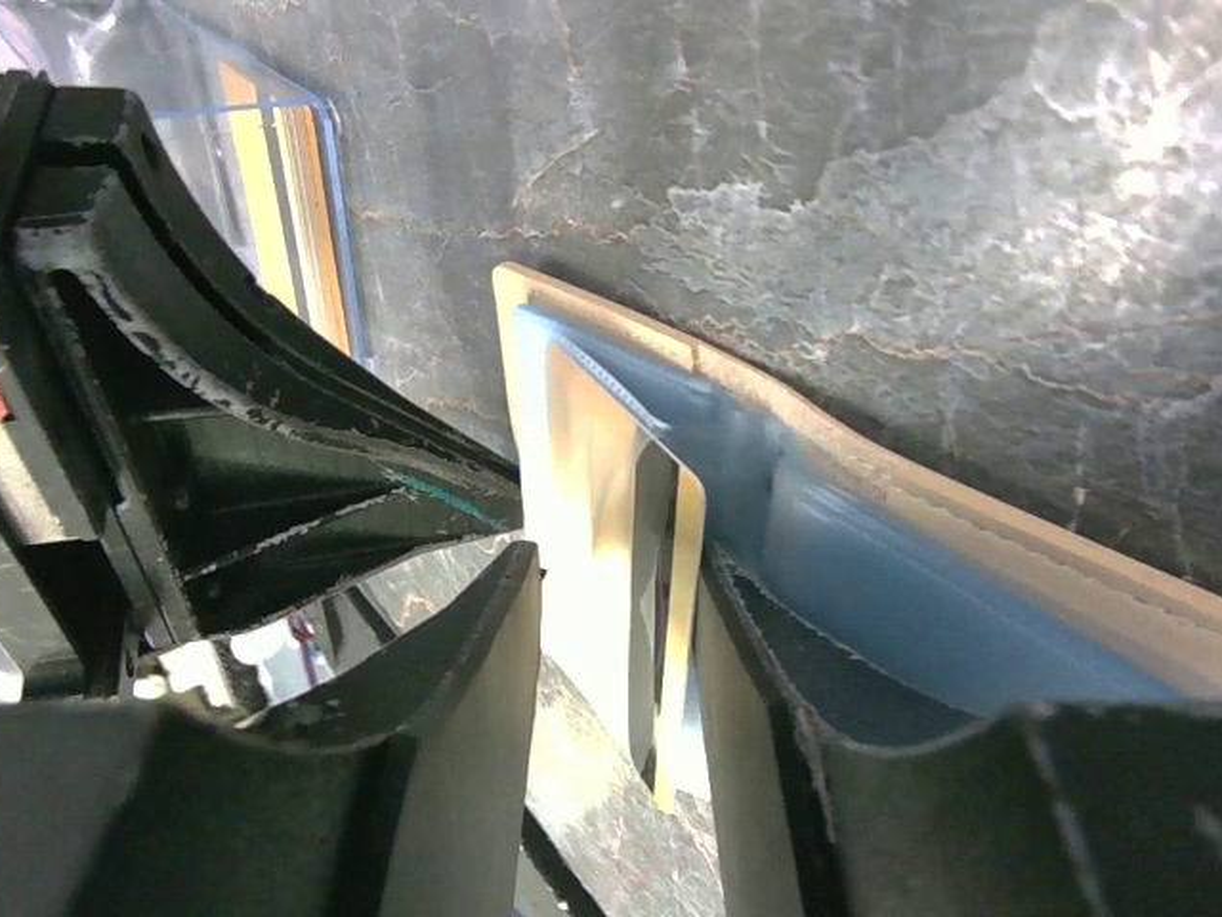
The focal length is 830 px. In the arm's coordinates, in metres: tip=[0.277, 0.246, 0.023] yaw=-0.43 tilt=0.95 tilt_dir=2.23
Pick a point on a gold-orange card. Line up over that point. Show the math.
Gold-orange card: pixel (619, 514)
Where the gripper would land: (649, 541)
Offset right in the image ≈ -0.009 m
Offset up in the image ≈ 0.001 m
Image right, in the arm's axes = (cos(yaw), sin(yaw)) = (cos(-0.43), sin(-0.43)) = (0.909, -0.417)
Image up, in the arm's axes = (-sin(yaw), cos(yaw)) = (0.417, 0.909)
Move = offset right × image right + offset up × image up = -0.009 × (0.909, -0.417) + 0.001 × (0.417, 0.909) = (-0.008, 0.005) m
Target = tip + move = (0.277, 0.246) + (-0.008, 0.005) = (0.269, 0.251) m
Length of the move = √((-0.008)² + 0.005²) = 0.009 m
Lined up before the move (within 0.02 m)? 0.009 < 0.02, so yes
